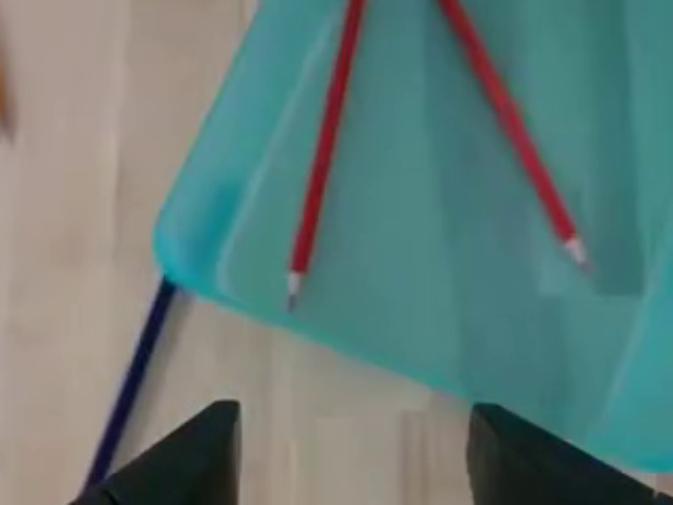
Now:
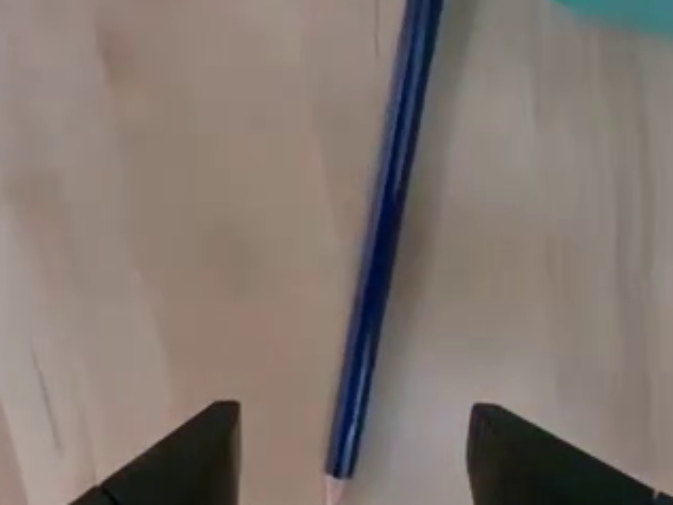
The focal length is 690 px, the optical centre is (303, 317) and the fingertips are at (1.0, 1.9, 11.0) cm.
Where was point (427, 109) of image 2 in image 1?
[160, 346]
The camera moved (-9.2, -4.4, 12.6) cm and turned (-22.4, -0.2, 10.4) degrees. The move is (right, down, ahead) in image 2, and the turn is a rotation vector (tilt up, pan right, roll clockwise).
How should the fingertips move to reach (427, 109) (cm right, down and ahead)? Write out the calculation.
Match in image 1: (160, 346)
Lens distortion: small
Corrected for the turn = (160, 346) rotated by (22.4, 0.2, -10.4) degrees = (137, 95)
Parallax in x = 137 − 427 = -290 px
Pixels from centre = 137 − 303 = -166 px
Depth = (focal length × move right − pixels from centre × move ahead) / parallax = (690 × (-9.2) − (-166) × 12.6) / (-290) = (-6348 − (-2091.6)) / (-290) = -4256.4 / (-290) = 14.7 cm
Right of the camera = (x − centre x) × depth / focal length = (427 − 303) × 14.7 / 690 = 2.6 cm
Down from the camera = (y − centre y) × depth / focal length = (109 − 317) × 14.7 / 690 = -4.4 cm
From the fingertips = (right, down, depth) − fingertips = (2.6, -4.4, 14.7) − (1.0, 1.9, 11.0) = (1.6, -6.3, 3.7) cm
Is that point where the fingertips would close? no
